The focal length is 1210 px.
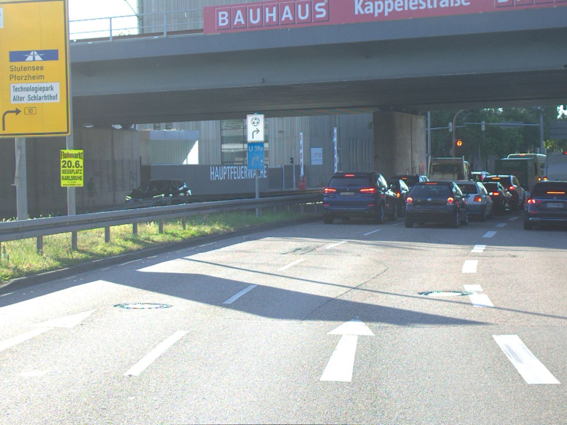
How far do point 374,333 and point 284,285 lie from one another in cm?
568

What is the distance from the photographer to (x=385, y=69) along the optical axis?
144 feet

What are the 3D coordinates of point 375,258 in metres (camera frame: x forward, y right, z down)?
(24.24, 1.84, 0.91)

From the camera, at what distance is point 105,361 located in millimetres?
10461

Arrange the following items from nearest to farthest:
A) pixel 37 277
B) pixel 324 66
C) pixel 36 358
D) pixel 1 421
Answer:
pixel 1 421, pixel 36 358, pixel 37 277, pixel 324 66

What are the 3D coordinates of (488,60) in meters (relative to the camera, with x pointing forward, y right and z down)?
(42.07, 7.08, -5.21)

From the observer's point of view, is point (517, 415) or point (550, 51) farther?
point (550, 51)

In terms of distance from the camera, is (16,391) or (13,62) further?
(13,62)

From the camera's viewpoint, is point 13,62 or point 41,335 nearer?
point 41,335

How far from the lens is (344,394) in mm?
9048

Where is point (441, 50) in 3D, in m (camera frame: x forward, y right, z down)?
(42.82, 5.56, -5.68)

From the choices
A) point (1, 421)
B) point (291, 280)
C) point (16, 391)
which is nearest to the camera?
point (1, 421)

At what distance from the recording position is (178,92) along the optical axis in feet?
164

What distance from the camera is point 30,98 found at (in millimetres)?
26578

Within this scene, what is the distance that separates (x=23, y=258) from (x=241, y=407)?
12.3 metres

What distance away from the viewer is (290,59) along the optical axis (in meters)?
45.5

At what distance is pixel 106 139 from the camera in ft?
243

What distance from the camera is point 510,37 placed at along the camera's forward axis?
137 feet

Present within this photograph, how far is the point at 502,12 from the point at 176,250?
18.3m

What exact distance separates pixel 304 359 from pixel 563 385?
2337mm

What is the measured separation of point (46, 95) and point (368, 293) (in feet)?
38.5

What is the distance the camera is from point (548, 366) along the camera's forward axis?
410 inches

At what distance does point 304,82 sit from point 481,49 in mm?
6894
